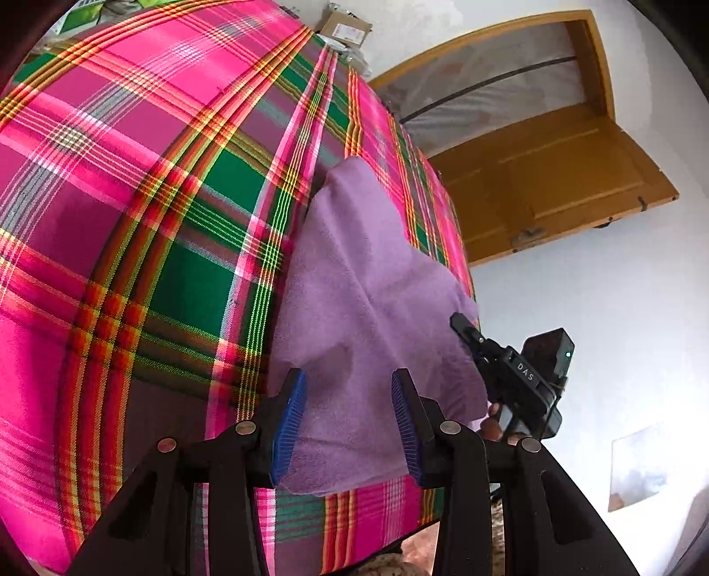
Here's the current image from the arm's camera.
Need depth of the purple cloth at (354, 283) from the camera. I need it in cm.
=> 16.8 centimeters
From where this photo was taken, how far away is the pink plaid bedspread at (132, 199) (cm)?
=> 9.0 centimeters
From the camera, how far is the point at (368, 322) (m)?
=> 0.168 meters
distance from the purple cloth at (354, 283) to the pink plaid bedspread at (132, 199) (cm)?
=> 13.5 centimeters
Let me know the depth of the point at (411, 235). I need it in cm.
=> 34.6 centimeters
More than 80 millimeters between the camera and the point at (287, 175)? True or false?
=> true
